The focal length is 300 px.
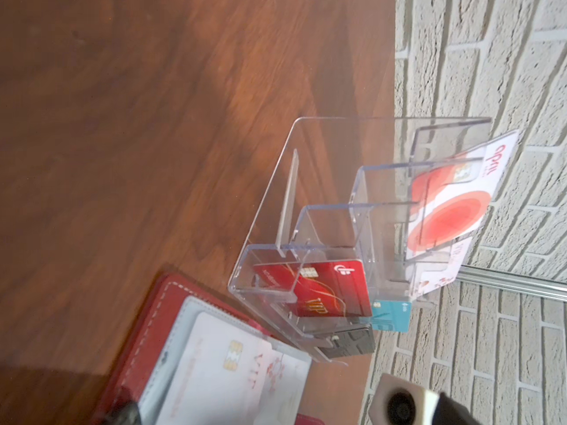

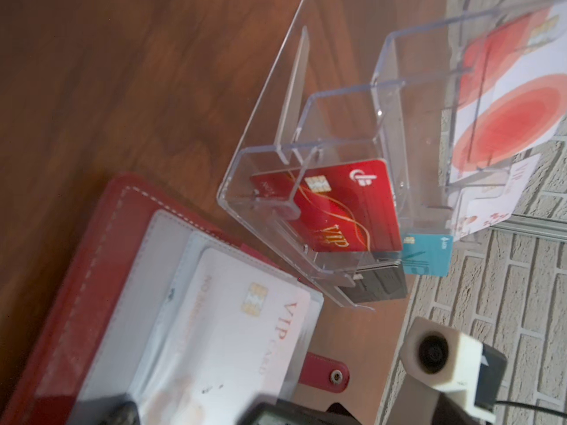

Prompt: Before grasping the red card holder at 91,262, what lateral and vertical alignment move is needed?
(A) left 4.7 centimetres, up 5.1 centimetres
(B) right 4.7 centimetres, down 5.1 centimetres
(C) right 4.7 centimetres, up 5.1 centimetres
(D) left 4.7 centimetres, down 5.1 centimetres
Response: A

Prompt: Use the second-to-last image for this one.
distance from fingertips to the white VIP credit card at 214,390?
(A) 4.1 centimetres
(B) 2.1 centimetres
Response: A

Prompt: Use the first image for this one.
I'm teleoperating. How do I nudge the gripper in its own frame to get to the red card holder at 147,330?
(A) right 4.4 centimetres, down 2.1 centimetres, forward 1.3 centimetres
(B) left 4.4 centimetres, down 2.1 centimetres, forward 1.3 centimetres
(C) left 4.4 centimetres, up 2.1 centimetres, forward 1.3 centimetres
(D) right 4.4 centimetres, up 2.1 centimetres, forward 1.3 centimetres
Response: C

